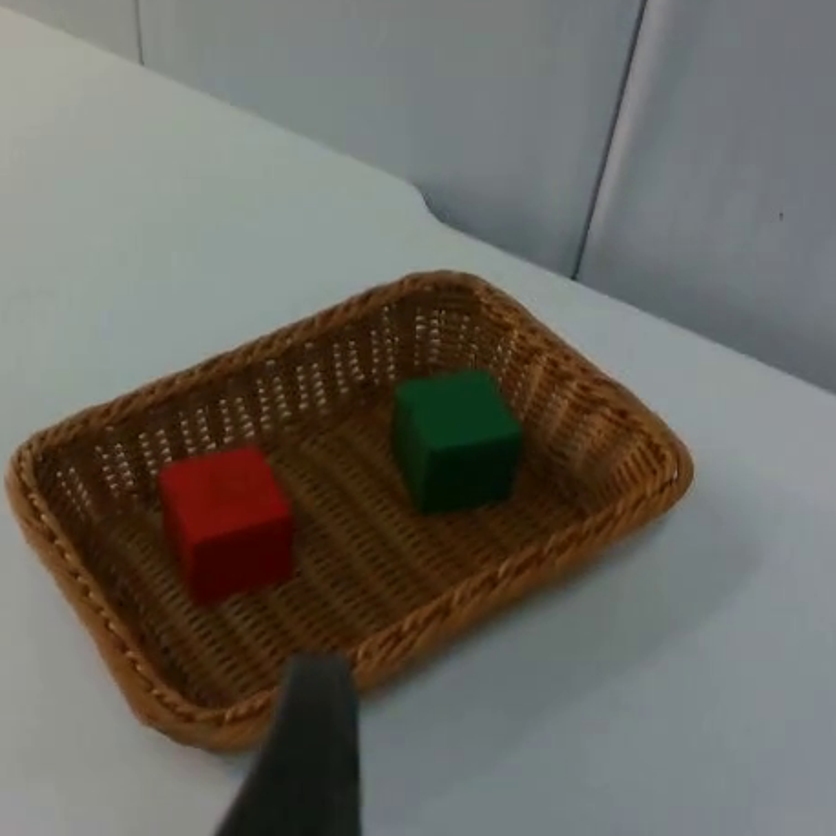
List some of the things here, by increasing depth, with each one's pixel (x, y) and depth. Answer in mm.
1. red cube: [229, 522], 502 mm
2. green cube: [457, 444], 538 mm
3. brown wicker basket: [380, 585], 542 mm

